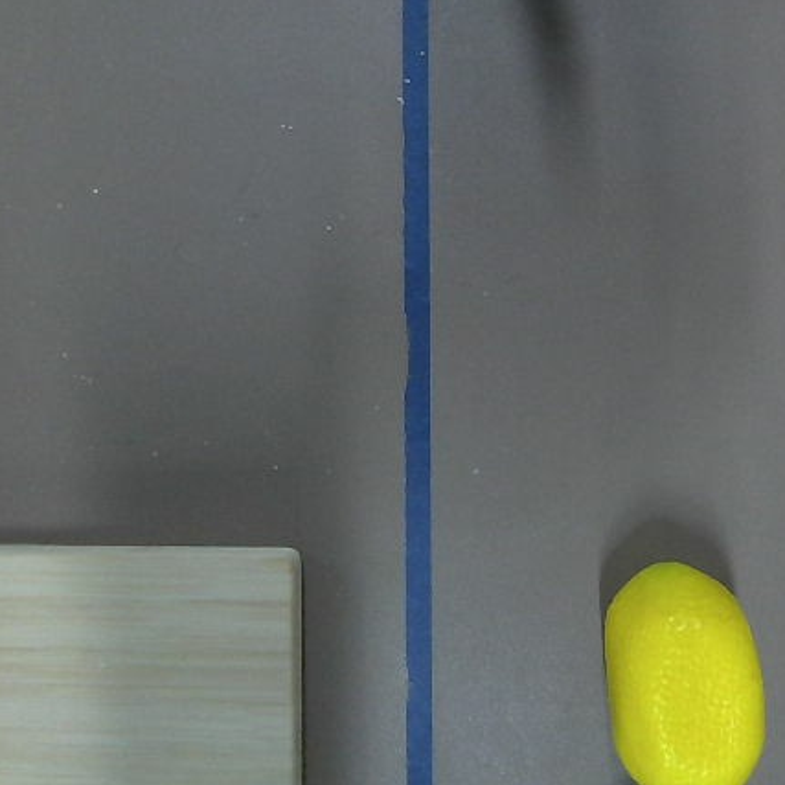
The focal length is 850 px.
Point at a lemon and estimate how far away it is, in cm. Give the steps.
Location: (684, 686)
Edges: (607, 696), (764, 679)
Span in pixels = sqrt((764 - 607)^2 + (696 - 679)^2) = 158 px
Physical span ≈ 5.3 cm
Depth = focal length * physical span / span in pixels = 850 * 5.3 / 158 = 28.5 cm
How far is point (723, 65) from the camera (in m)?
0.325
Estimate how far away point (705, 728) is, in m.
0.280
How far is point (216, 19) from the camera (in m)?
0.328
